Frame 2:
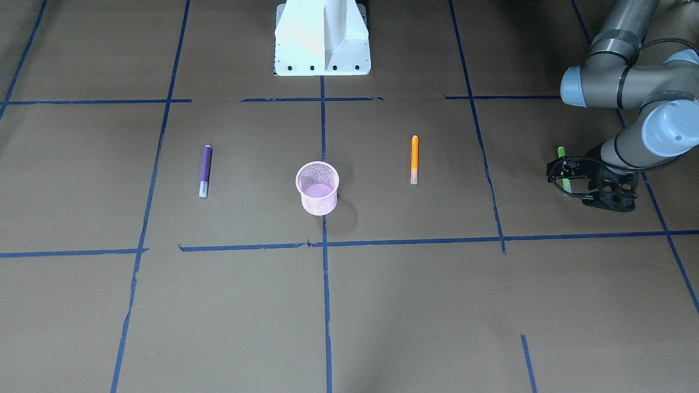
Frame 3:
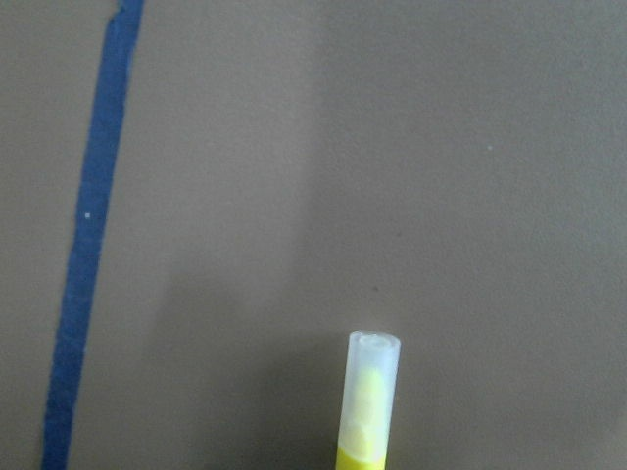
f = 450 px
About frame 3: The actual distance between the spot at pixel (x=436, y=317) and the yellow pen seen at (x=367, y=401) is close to 3.4 centimeters.
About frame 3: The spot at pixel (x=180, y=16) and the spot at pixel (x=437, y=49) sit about 7.8 centimeters from each other.
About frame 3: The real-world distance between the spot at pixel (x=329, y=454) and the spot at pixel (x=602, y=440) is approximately 9.0 centimeters.
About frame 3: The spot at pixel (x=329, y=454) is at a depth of 15.1 centimeters.
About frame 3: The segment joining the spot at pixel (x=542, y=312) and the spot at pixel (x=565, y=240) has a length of 2.4 centimeters.
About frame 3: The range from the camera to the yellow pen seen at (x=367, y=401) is 13.7 centimeters.
